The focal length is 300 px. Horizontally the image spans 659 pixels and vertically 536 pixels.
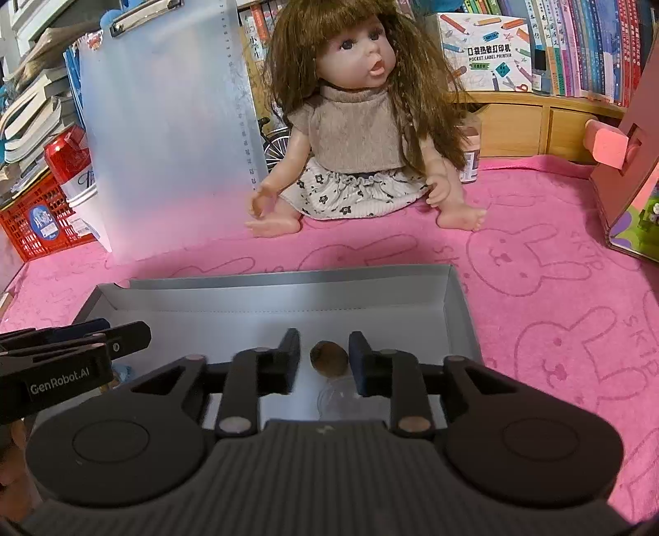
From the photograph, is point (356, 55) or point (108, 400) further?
point (356, 55)

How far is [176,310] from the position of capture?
0.756 ft

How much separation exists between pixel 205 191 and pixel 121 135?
141 millimetres

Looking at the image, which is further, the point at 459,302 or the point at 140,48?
the point at 140,48

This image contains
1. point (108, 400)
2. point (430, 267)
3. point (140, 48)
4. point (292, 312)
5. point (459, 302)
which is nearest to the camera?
point (108, 400)

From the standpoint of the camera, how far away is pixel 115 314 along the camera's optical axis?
0.244 m

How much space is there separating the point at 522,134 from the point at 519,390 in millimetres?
362

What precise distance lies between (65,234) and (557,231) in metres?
0.717

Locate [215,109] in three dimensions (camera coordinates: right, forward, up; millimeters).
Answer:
(-119, 287, 164)

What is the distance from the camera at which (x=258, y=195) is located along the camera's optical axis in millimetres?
286

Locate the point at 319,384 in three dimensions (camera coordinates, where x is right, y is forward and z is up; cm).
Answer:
(-0.3, 16.7, -7.0)

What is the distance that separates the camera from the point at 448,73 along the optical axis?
0.238 metres

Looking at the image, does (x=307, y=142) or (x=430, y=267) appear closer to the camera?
(x=430, y=267)

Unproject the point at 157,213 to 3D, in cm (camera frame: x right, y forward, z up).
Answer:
(-19.5, 31.7, 5.6)

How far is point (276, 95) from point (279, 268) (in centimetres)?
16.6

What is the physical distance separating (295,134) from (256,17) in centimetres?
16.3

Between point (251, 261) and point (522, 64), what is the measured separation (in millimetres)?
385

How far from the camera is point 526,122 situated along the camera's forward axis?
0.952ft

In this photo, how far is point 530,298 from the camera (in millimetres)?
184

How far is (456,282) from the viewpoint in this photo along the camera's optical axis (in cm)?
16.5

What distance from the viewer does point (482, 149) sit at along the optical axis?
12.78 inches

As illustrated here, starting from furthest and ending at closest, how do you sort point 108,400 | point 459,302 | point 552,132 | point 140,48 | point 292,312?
point 552,132, point 140,48, point 292,312, point 459,302, point 108,400

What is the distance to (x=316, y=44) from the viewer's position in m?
0.193
